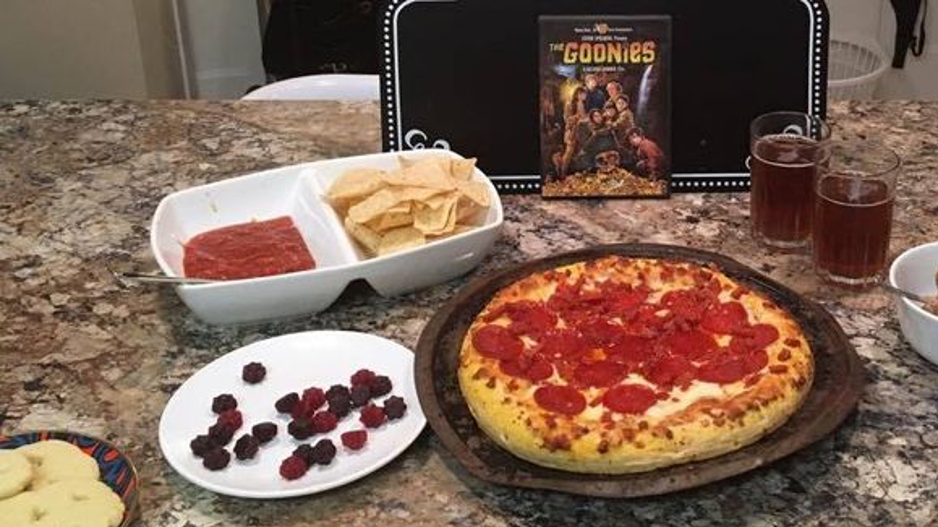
> Quick sanity check: the glass of soda at (854, 211) more than 3 metres out from the camera? Return JSON.
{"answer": false}
> Depth estimate for the plate of blackberries at (294, 415), please. Give it in m. Return JSON.
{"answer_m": 1.42}
> Range to the pizza crust, in m? Return JSON.
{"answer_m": 1.33}
> i need the depth for the white bowl at (318, 237)
Give it in m. Return JSON.
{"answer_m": 1.66}
> Checking: how far is the pizza at (631, 364) from my camera right now, in m? Return JSON.
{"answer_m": 1.43}
> Which is further off, the spot at pixel (566, 180) or the spot at pixel (870, 493)? Return JSON.
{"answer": "spot at pixel (566, 180)"}
> What's the depth of the spot at pixel (402, 445) in this frame, in m? Return JSON.
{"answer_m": 1.38}
> How far is the spot at pixel (292, 480) from where the picture was taken, in m? Return JSON.
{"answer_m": 1.35}
